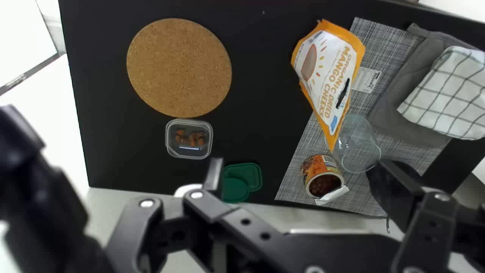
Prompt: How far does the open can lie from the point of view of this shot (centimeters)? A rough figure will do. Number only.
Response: 58

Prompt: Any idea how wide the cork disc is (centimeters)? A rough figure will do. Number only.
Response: 19

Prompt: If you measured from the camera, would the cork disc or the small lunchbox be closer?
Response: cork disc

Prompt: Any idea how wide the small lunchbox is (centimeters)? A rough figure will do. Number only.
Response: 10

